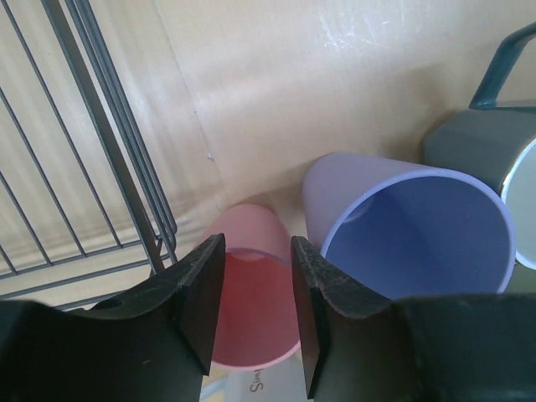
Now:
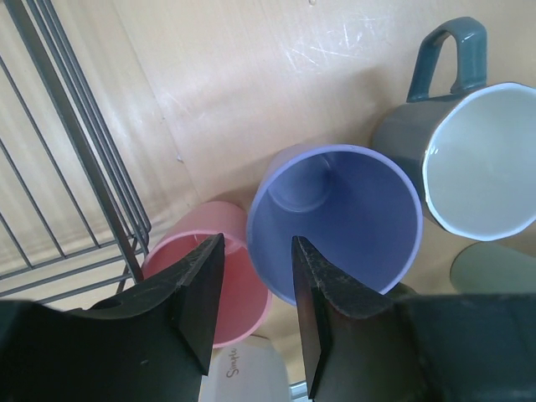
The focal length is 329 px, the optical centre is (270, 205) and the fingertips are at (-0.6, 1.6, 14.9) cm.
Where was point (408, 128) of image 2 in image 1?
[480, 142]
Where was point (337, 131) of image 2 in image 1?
[384, 133]
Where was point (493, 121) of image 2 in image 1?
out of view
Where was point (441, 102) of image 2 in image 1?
[527, 114]
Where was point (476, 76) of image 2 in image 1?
out of view
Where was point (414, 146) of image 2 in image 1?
[490, 165]
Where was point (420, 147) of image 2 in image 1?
[499, 167]
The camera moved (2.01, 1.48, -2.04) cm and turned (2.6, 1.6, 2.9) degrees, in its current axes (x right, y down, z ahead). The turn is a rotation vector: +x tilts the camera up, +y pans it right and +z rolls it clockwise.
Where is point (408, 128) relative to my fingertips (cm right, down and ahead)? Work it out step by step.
Same point in image 1: (480, 142)
Lens distortion: small
Without the rotation = (480, 142) rotated by (-2.6, -1.6, -2.9) degrees = (463, 148)
Parallax in x = 463 − 408 = 55 px
Pixels from centre = 463 − 270 = 193 px
Depth = (focal length × move right − pixels from centre × move ahead) ÷ parallax = (329 × 2.01 − 193 × (-2.04)) ÷ 55 = (661.29 − (-393.72)) ÷ 55 = 1055.01 ÷ 55 = 19.2 cm
Right of the camera = (x − centre x) × depth ÷ focal length = (408 − 270) × 19.2 ÷ 329 = 8.1 cm
Down from the camera = (y − centre y) × depth ÷ focal length = (128 − 205) × 19.2 ÷ 329 = -4.5 cm
Offset = (right, down, depth) − fingertips = (8.1, -4.5, 19.2) − (-0.6, 1.6, 14.9) = (8.7, -6.1, 4.3) cm
Would the fingertips close on that exact spot? no
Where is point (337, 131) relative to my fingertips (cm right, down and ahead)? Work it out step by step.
Same point in image 1: (384, 133)
Lens distortion: small
Without the rotation = (384, 133) rotated by (-2.6, -1.6, -2.9) degrees = (369, 144)
Parallax in x = 369 − 337 = 32 px
Pixels from centre = 369 − 270 = 99 px
Depth = (focal length × move right − pixels from centre × move ahead) ÷ parallax = (329 × 2.01 − 99 × (-2.04)) ÷ 32 = (661.29 − (-201.96)) ÷ 32 = 863.25 ÷ 32 = 27.0 cm
Right of the camera ≈ 5.6 cm
Down from the camera ≈ -6.2 cm
Offset = (right, down, depth) − fingertips = (5.6, -6.2, 27.0) − (-0.6, 1.6, 14.9) = (6.2, -7.8, 12.1) cm
Would the fingertips close on that exact spot? no
